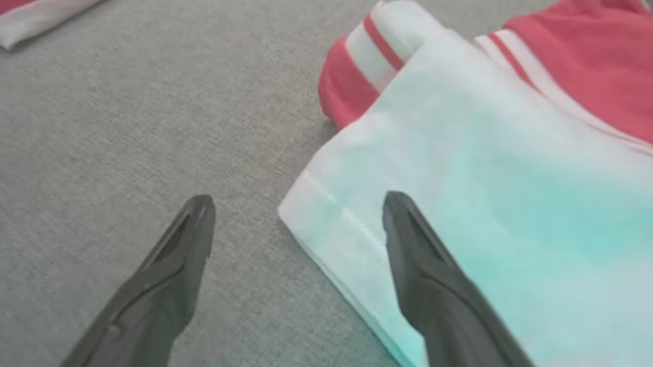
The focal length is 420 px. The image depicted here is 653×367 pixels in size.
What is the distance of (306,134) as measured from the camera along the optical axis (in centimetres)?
17.1

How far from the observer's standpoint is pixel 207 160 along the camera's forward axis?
0.161 meters

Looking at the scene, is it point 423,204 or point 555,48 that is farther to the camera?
point 555,48

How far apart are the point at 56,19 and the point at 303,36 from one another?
0.143 meters

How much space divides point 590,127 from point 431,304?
0.267ft

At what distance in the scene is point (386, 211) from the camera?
104 mm

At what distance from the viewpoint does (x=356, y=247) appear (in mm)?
130

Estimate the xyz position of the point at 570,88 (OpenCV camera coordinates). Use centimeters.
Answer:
(8.1, -3.2, 14.5)

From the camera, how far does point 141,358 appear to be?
0.232 feet

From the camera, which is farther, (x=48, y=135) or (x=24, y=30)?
(x=24, y=30)

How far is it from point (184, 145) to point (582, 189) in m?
0.135

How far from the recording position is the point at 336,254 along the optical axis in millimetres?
131

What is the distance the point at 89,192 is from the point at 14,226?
2.9cm

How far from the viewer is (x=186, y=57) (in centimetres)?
20.7

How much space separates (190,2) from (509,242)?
0.226 m

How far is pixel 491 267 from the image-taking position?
0.379ft

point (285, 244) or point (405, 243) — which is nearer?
point (405, 243)

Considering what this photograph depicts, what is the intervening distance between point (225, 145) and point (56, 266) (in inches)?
2.89

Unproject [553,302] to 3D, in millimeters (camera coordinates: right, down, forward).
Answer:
(56, 29, 108)

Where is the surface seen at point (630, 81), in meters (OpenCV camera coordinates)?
(0.102, -0.034, 0.146)

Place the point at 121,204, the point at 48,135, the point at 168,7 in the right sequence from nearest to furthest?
the point at 121,204, the point at 48,135, the point at 168,7

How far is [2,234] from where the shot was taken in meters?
0.141

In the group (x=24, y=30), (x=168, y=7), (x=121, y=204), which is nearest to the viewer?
(x=121, y=204)
